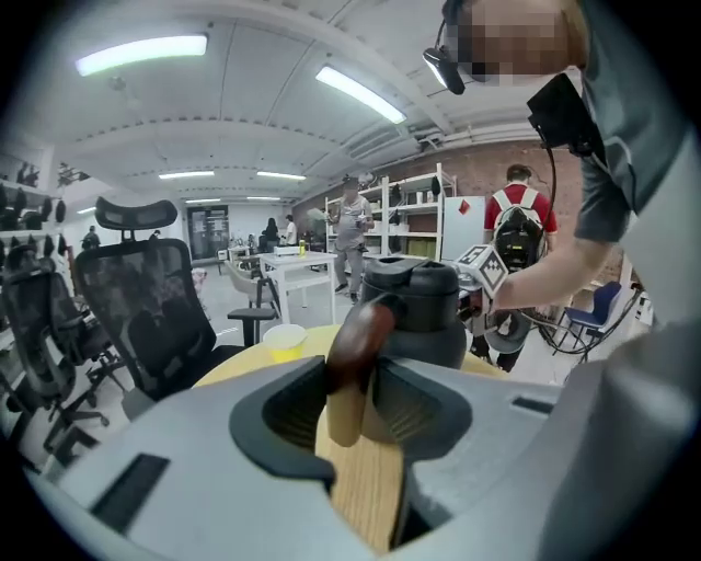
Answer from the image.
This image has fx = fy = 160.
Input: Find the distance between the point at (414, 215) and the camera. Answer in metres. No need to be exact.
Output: Somewhere near 3.0 meters.
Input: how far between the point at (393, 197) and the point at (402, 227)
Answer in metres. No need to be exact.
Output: Around 0.5 meters, point to point.
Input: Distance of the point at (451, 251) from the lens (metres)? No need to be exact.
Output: Approximately 2.1 meters.
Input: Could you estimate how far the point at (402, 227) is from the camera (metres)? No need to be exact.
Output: 2.7 meters from the camera.
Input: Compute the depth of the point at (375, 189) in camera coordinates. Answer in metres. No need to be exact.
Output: It's about 2.9 meters away.
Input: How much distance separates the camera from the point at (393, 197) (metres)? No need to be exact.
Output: Approximately 2.6 meters.
